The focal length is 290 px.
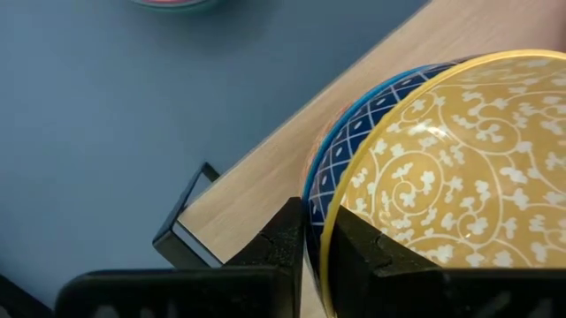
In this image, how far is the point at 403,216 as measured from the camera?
0.13 m

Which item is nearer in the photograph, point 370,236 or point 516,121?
point 370,236

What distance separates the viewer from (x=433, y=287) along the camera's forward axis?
37 millimetres

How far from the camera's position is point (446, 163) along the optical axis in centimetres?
12.9

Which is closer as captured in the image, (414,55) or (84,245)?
(414,55)

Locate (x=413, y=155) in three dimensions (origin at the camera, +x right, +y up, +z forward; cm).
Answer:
(5.6, 0.3, 12.6)

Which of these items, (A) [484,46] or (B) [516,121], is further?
(A) [484,46]

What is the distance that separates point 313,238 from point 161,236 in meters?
0.08

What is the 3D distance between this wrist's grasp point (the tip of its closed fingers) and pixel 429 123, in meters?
0.06

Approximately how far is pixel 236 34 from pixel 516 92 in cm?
24.1

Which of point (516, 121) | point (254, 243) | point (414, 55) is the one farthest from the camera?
point (414, 55)

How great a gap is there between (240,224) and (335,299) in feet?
0.29

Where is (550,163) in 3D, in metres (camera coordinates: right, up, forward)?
(0.113, -0.001, 0.120)

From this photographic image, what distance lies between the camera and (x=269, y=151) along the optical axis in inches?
6.20

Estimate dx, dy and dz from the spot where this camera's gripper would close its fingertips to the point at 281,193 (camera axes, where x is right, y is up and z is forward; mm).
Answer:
(-12, 2, 53)

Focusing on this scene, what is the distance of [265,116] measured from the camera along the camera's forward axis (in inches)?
11.90

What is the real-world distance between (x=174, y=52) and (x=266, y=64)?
9.0 centimetres

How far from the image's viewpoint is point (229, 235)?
0.531 feet

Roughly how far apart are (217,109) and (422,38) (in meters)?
0.20

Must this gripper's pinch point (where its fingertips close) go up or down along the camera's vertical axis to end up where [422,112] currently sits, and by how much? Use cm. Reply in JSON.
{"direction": "up", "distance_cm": 4.0}

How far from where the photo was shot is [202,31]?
27.5cm

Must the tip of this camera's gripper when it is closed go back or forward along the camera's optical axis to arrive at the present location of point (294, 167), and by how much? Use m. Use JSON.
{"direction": "forward", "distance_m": 0.052}

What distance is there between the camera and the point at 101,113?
0.27 meters

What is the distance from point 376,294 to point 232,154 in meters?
0.26

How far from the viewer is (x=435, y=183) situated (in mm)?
130

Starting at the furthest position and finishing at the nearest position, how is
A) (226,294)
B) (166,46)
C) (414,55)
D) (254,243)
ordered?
1. (166,46)
2. (414,55)
3. (254,243)
4. (226,294)

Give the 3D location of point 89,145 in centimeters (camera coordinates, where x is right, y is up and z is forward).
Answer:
(-19.2, 1.6, 27.8)
